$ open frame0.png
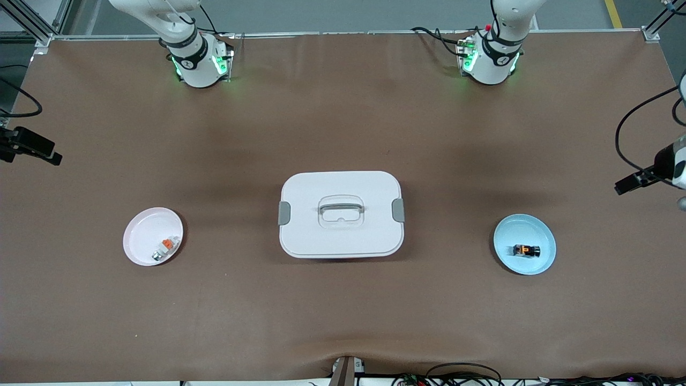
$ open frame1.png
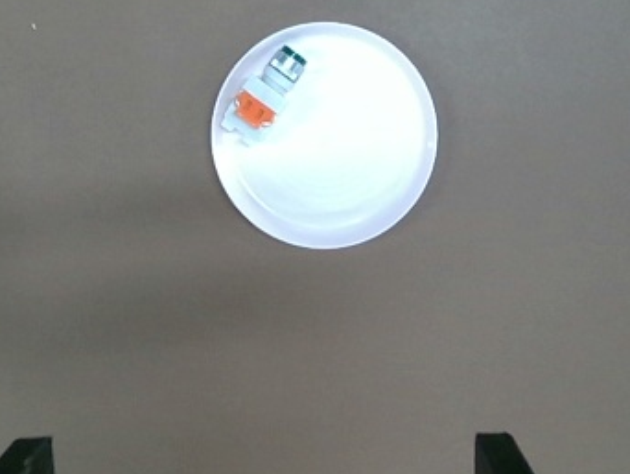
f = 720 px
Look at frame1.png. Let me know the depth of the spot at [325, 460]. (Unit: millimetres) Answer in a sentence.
Relative to the camera, the spot at [325, 460] sits at a depth of 652 millimetres.
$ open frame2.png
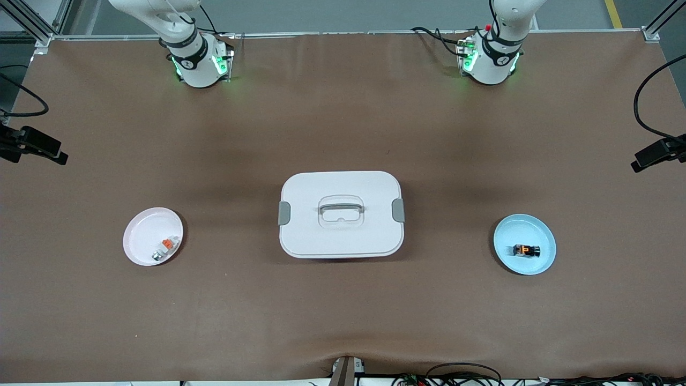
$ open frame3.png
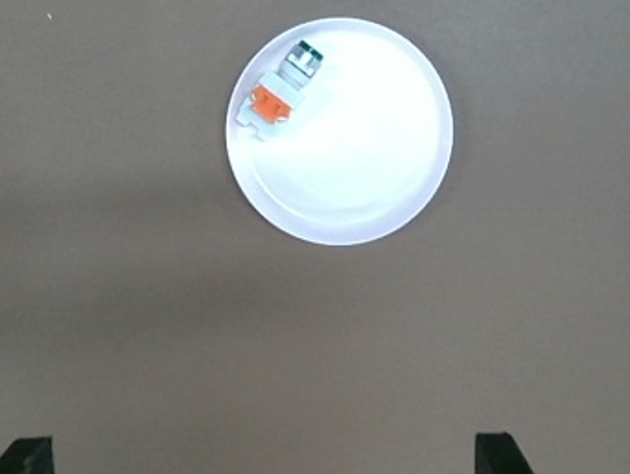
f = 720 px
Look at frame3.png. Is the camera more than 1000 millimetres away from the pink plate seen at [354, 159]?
no
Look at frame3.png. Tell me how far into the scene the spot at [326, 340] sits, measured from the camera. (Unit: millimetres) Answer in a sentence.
The spot at [326, 340] appears at a camera distance of 631 millimetres.
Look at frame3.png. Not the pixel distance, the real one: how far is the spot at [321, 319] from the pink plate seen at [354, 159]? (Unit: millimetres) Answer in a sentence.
The estimated distance from the pink plate seen at [354, 159] to the spot at [321, 319] is 143 millimetres.
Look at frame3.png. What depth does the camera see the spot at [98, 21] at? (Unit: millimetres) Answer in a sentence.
The distance between the lens and the spot at [98, 21] is 580 millimetres.
